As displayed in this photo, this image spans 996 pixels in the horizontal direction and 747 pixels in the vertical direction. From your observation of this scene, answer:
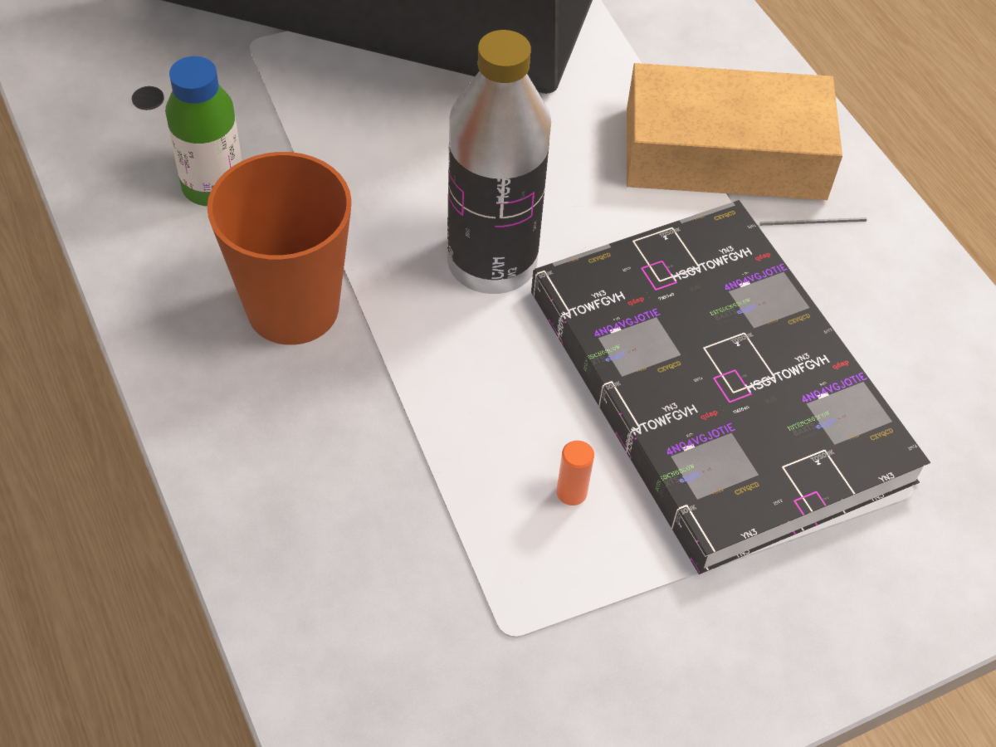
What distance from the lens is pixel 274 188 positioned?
2.933ft

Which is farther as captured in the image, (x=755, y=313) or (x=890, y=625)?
(x=755, y=313)

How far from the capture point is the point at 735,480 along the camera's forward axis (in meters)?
0.843

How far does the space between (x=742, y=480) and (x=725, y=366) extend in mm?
83

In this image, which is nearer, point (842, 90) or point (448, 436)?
point (448, 436)

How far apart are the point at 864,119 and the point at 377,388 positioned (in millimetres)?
1282

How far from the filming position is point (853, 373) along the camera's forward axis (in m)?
0.892

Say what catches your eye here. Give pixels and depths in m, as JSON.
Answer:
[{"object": "coin", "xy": [148, 98], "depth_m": 1.039}]

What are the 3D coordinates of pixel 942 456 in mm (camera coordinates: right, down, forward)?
(279, 52, 891)

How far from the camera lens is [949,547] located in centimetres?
85.4

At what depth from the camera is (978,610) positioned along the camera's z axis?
83.0 centimetres

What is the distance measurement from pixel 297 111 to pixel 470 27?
0.141 meters

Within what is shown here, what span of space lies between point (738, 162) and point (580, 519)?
0.955ft

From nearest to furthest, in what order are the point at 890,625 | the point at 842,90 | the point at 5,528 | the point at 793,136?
the point at 890,625
the point at 793,136
the point at 5,528
the point at 842,90

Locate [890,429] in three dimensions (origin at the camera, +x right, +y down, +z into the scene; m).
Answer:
(0.240, 0.034, 0.869)

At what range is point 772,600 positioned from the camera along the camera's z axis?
82.9cm

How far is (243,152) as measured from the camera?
39.96 inches

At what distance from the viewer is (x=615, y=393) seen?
87.6 centimetres
